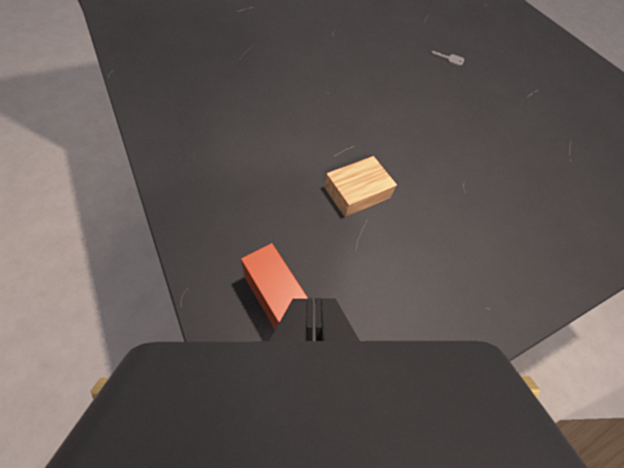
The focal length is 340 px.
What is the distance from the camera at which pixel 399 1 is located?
23.96 inches

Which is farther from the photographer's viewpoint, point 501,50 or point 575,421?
point 575,421

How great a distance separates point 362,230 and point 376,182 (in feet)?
0.176

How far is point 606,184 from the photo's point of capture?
0.424 metres

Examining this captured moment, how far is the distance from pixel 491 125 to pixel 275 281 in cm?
38.2

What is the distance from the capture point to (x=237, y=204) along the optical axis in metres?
0.354

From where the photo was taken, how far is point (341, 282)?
1.053 feet

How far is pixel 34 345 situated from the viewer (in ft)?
3.021

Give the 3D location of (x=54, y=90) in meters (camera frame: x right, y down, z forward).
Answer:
(-1.084, -0.605, 1.414)

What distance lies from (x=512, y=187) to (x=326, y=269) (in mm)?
258

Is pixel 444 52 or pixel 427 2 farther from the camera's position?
pixel 427 2

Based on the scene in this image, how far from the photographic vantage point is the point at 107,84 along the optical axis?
16.72 inches

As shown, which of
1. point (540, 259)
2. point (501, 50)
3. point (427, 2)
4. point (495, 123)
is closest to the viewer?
point (540, 259)

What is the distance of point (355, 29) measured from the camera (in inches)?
21.51

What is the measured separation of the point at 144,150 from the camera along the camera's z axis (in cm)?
37.7

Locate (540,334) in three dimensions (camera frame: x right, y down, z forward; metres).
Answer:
(0.214, 0.094, 0.315)

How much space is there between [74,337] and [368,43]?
104.1 cm

